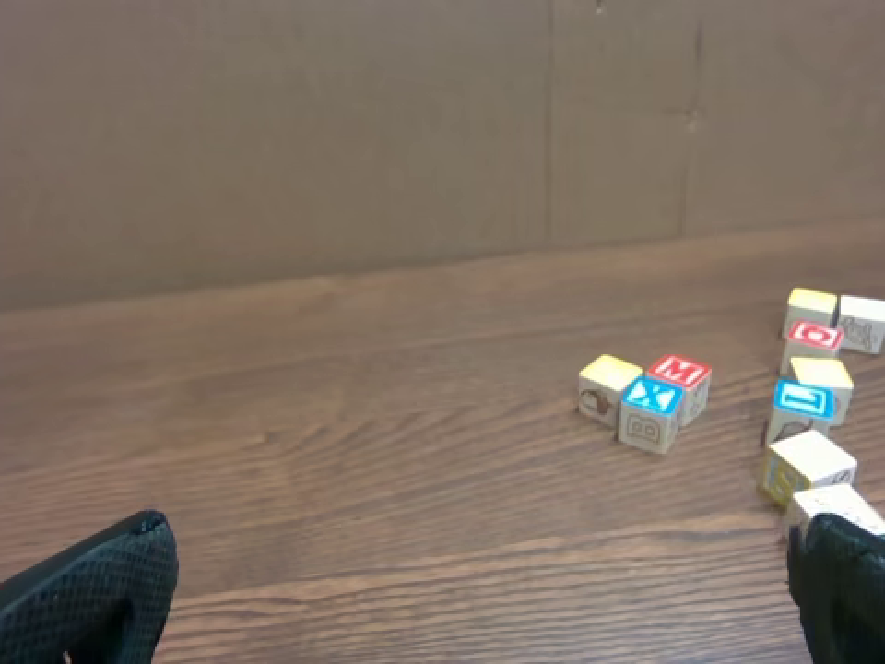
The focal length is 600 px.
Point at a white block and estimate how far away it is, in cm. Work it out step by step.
Pixel: (863, 320)
Edges: (858, 351), (866, 299)
Size in pixels = √((866 − 858)² + (351 − 299)²) = 53 px
True size ≈ 3.9 cm
Distance = focal length × true size / size in pixels = 600 × 3.9 / 53 = 44.2 cm
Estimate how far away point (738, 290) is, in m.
0.534
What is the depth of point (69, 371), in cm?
47.9
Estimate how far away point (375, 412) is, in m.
0.410
